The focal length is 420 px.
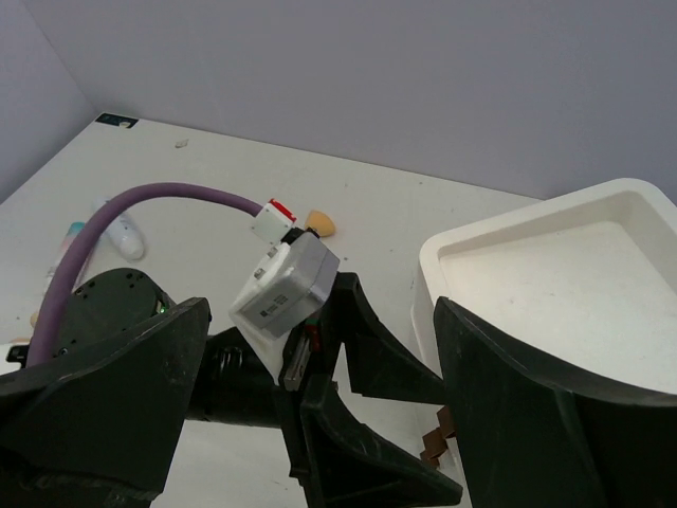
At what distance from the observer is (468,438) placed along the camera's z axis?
0.368ft

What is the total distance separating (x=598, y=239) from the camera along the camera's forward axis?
342 millimetres

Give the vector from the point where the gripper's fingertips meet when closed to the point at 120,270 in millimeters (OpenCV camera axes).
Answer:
(-113, -11, 75)

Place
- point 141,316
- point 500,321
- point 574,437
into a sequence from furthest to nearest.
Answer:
point 500,321 > point 141,316 > point 574,437

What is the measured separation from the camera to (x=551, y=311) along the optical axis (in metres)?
0.31

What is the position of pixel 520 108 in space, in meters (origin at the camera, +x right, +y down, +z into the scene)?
(0.261, -0.218, 0.590)

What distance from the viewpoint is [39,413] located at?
6.6 cm

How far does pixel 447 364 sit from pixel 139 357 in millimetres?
90

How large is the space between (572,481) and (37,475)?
8.7cm

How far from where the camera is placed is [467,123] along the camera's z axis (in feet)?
2.10

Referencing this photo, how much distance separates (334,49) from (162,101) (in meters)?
0.44

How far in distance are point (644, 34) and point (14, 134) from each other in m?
1.08

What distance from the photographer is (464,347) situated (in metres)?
0.12

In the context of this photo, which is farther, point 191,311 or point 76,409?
point 191,311

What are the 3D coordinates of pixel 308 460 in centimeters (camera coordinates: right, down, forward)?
(-1.8, 11.5, 23.7)

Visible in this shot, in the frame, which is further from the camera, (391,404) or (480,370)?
(391,404)

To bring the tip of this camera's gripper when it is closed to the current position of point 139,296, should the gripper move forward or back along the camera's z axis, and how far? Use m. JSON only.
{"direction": "forward", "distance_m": 0.062}

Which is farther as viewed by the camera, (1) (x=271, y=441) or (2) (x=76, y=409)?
(1) (x=271, y=441)

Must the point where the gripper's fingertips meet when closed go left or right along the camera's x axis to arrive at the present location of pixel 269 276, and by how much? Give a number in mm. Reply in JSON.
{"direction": "left", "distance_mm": 26}

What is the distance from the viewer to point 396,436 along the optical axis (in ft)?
1.63

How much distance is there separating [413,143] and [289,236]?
55.0 centimetres

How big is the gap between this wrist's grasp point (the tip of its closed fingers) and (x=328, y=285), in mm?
52

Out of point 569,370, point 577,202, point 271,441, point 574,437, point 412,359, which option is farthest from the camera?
point 271,441

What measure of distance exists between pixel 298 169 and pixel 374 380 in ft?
1.84

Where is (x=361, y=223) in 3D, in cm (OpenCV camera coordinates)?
(3.7, -6.1, 69.7)

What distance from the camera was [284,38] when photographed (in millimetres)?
649

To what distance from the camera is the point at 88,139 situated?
918mm
